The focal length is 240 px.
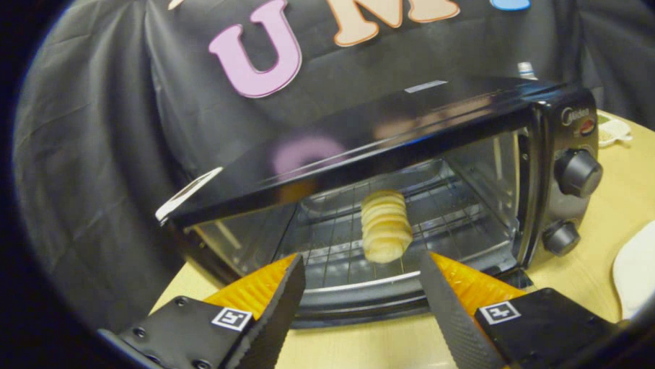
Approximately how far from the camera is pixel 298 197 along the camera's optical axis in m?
0.128

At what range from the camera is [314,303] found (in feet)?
0.782

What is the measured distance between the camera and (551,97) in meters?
0.080

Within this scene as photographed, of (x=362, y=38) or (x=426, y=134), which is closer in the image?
(x=426, y=134)

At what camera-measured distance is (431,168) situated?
36.0 centimetres

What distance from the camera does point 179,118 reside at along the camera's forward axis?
752 millimetres

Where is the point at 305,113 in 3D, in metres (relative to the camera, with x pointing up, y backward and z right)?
(0.233, -0.650, -0.068)

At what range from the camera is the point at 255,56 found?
58.3 cm

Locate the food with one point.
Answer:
[386, 227]

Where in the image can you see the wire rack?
(329,242)

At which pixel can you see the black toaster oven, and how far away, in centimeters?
[401,134], 12.0 centimeters

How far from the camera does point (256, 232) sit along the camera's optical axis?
0.253m

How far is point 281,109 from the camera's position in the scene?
25.94 inches

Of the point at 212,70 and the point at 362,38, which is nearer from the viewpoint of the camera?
the point at 362,38

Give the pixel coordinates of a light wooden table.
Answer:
(625, 193)

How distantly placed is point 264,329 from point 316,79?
0.645 metres

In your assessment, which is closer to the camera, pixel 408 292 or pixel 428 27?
pixel 408 292

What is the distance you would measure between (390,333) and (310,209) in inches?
9.78

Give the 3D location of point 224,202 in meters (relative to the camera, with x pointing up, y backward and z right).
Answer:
(-0.014, -0.139, -0.065)

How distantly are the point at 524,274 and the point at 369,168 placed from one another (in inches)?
8.21

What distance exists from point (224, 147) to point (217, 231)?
66.8cm
